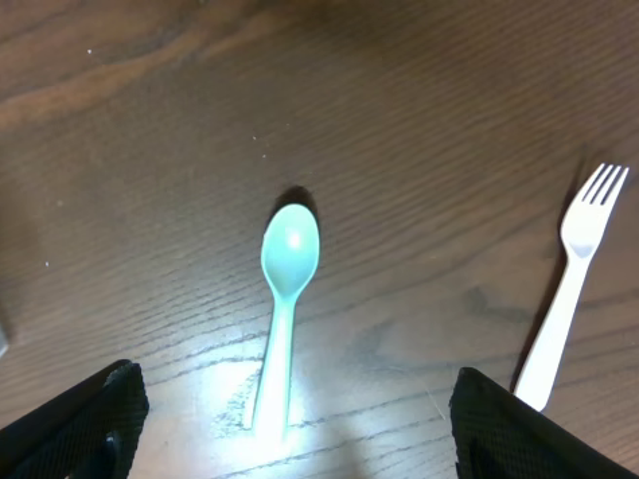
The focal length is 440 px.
Give me the side offset to the fork, measured from the fingertips.
Laterally, the fork lies away from the gripper tips by 16.9 centimeters right.
what's the forward distance to the fork from the fingertips along the tool axis
Along where the gripper points, the separation between its tips and the fork is 16.3 centimeters.
